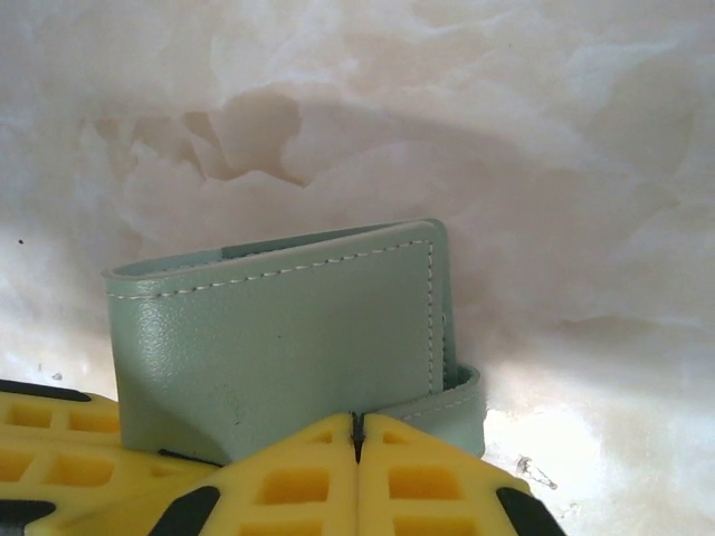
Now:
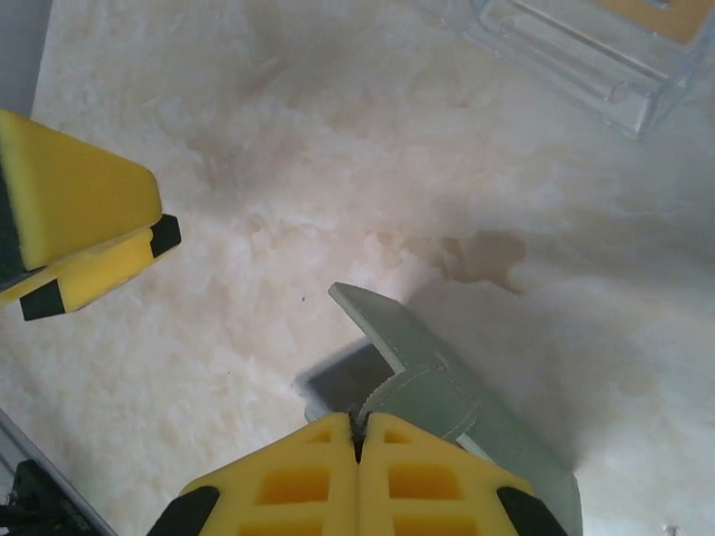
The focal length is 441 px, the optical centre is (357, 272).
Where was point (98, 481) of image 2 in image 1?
out of view
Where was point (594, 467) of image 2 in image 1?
hidden
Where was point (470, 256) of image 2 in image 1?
[228, 137]
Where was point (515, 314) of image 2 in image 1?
[301, 215]
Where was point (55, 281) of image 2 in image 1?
out of view
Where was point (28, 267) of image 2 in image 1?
moved
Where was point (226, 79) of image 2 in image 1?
out of view
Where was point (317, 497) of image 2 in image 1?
on the gripper
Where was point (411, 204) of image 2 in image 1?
[132, 67]
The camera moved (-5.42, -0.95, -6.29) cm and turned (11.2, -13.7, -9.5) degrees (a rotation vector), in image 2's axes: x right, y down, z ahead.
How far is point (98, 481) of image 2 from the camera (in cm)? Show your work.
Match in image 1: out of view, so can't triangulate
Estimated depth ~ 35.5 cm
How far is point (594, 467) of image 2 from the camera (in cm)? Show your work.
Match in image 1: hidden, so can't triangulate
Estimated depth ~ 17.2 cm
